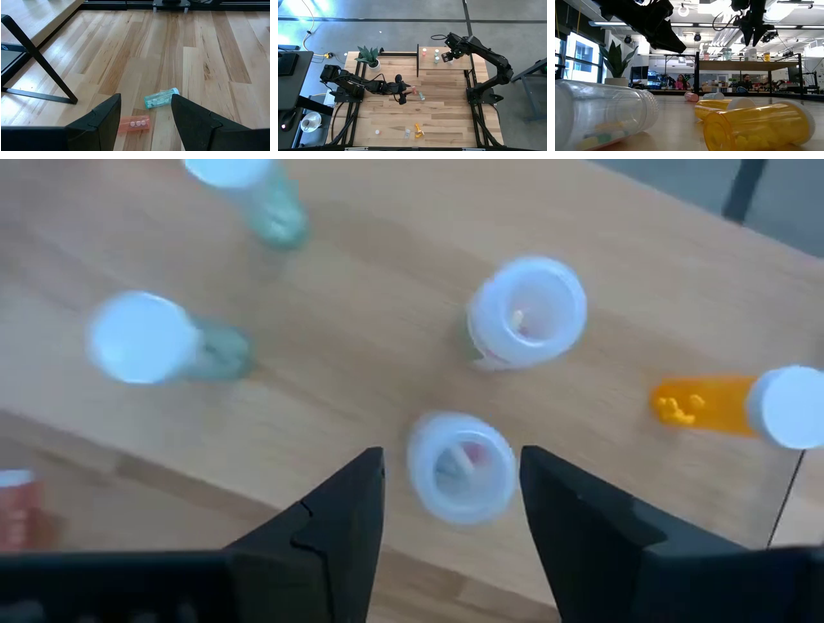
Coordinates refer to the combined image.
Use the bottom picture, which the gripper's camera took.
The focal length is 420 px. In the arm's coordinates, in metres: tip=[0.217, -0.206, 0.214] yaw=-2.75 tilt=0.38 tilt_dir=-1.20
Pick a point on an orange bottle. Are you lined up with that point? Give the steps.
Orange bottle: pixel (722, 404)
Spot straight below the gripper: (455, 456)
Error right in the picture: about 0.100 m
Error up in the picture: about 0.015 m
Picture right, in the arm's axes = (cos(yaw), sin(yaw)) = (cos(-2.75), sin(-2.75)) = (-0.924, -0.382)
Picture up, in the arm's axes = (-sin(yaw), cos(yaw)) = (0.382, -0.924)
Move = error right * picture right + error up * picture up = 0.100 * (-0.924, -0.382) + 0.015 * (0.382, -0.924) = (-0.087, -0.052) m
New position = tip + move = (0.217, -0.206) + (-0.087, -0.052) = (0.130, -0.258) m
Distance to move = sqrt((-0.087)^2 + (-0.052)^2) = 0.101 m
Lined up (within 0.02 m)? 0.101 >= 0.02, so no
